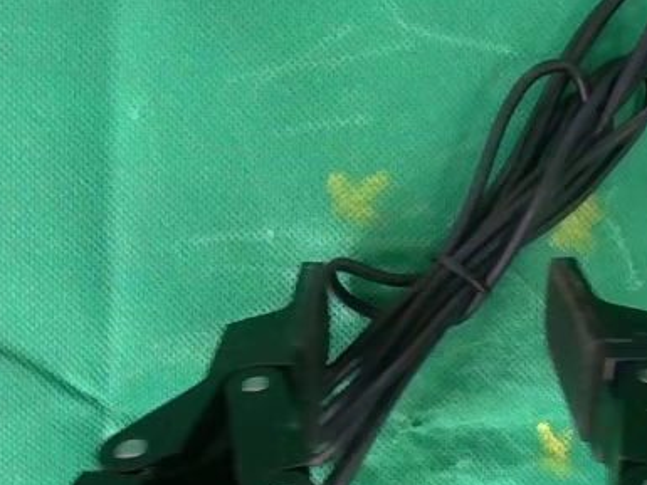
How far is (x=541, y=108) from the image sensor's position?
16.7 centimetres

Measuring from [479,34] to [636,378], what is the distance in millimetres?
91

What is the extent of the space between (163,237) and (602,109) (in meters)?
0.105

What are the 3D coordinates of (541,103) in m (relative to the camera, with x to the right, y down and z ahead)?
(0.051, -0.032, 0.167)

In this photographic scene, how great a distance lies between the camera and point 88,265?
0.174 meters

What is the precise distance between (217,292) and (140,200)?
2.7cm

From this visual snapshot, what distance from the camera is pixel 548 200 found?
0.546 feet

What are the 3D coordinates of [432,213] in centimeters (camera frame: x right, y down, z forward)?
(2.6, -0.7, 17.5)

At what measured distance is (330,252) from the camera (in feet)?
0.575

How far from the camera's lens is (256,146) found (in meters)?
0.171

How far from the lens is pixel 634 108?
0.562 feet

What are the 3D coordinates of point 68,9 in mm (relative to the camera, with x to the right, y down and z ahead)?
(-55, -50, 166)

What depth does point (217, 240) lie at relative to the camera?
0.174 metres

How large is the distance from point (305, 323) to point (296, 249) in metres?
0.044

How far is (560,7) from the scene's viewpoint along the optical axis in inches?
6.63

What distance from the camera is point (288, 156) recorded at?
0.172m

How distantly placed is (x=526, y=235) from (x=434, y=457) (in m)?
0.062

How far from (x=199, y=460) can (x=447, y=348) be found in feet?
0.285
